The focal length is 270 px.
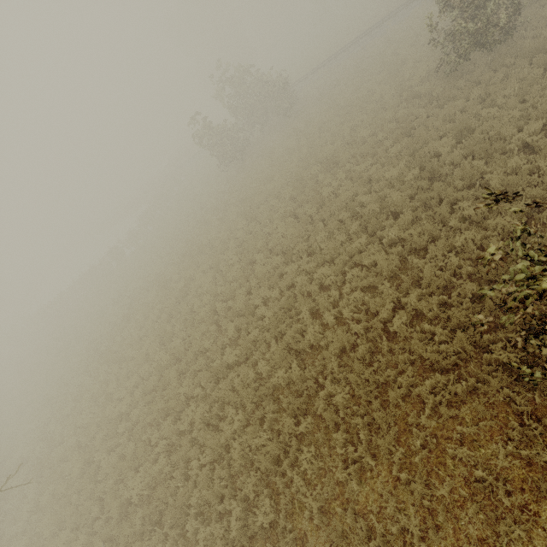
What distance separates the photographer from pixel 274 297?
37.3 ft

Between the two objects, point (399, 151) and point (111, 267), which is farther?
point (111, 267)

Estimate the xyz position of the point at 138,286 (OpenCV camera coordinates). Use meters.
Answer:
(-10.70, 1.05, 21.73)

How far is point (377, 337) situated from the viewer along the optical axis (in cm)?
763

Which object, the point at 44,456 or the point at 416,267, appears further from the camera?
the point at 44,456

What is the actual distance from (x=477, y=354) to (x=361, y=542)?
4.52m

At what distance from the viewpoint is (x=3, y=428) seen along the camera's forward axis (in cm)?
1938

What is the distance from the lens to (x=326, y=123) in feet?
65.2

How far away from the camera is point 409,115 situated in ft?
45.0

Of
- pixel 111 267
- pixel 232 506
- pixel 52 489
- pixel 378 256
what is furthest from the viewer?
pixel 111 267

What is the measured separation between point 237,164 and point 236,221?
11504 millimetres

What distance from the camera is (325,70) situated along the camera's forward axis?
29.1 m

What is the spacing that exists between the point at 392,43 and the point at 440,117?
1597 centimetres

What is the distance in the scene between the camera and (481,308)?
263 inches

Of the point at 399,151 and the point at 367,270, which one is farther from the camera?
the point at 399,151

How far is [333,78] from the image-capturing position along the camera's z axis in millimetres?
26344

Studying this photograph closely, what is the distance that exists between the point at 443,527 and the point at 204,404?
7344 mm

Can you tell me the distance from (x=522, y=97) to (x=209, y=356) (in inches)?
619

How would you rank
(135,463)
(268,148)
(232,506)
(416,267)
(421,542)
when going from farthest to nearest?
(268,148), (135,463), (416,267), (232,506), (421,542)

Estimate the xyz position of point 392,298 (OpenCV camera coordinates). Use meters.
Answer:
(3.54, 0.75, 8.12)
